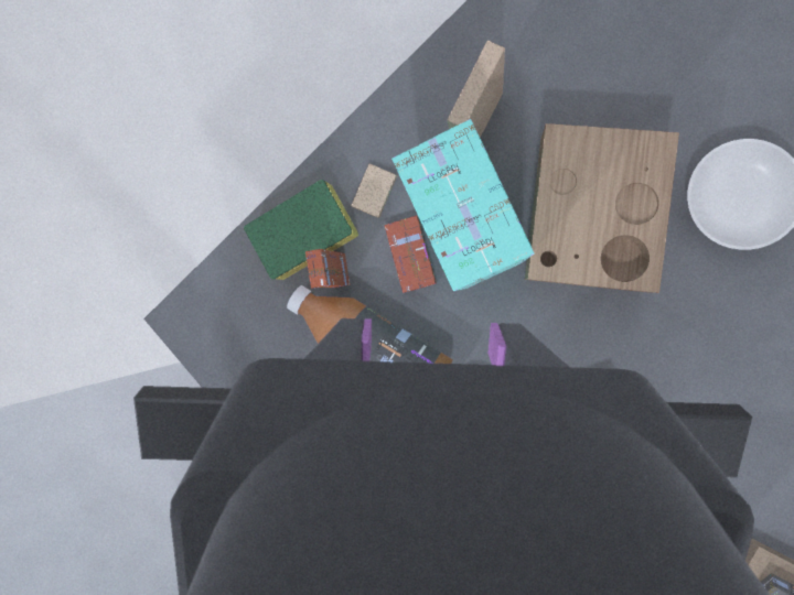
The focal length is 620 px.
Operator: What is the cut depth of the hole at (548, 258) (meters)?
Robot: 0.024
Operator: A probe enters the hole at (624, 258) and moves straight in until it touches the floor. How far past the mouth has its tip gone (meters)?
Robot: 0.030
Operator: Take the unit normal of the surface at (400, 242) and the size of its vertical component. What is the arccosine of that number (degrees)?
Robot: 0
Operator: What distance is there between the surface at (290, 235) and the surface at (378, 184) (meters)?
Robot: 0.113
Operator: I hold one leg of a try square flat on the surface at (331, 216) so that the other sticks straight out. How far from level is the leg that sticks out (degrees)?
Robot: 90
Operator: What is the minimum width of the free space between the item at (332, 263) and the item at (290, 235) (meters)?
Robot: 0.004
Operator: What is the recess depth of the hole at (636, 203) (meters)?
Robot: 0.007
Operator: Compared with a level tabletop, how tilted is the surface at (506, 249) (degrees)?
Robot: 0
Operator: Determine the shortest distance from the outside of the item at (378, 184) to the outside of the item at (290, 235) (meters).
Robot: 0.009
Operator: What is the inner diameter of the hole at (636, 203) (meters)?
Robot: 0.040
